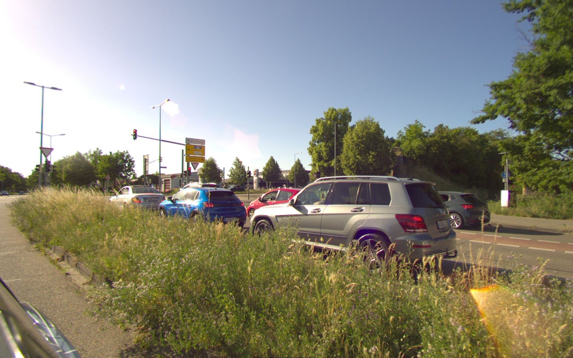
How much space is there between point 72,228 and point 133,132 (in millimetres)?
20342

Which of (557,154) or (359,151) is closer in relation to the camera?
(557,154)

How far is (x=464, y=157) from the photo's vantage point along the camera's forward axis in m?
39.8

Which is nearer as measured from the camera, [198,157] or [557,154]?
[557,154]

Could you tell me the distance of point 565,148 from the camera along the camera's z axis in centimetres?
1788

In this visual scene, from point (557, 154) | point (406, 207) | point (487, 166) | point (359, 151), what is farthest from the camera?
point (487, 166)

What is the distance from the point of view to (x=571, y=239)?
9697 mm

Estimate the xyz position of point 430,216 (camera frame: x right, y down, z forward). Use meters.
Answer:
(2.26, 0.57, 4.53)

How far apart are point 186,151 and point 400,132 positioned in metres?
30.7

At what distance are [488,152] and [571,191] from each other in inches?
1024

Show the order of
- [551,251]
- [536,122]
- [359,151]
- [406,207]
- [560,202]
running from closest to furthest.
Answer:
[406,207] → [551,251] → [536,122] → [560,202] → [359,151]

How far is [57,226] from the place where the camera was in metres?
8.19

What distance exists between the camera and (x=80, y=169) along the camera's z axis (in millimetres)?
65568

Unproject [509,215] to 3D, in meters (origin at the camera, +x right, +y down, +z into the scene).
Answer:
(8.52, 1.36, 11.14)

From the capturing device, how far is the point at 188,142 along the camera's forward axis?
2854cm

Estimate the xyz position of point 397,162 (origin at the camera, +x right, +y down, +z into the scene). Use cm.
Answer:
(1125, -151, 2897)

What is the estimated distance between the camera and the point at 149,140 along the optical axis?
26416mm

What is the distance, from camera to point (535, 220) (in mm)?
13935

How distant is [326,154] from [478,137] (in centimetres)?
2215

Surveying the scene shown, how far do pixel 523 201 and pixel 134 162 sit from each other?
79.0m

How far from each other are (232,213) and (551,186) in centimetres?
1756

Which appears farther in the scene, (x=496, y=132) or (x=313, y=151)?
(x=496, y=132)

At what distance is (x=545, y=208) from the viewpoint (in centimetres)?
1453
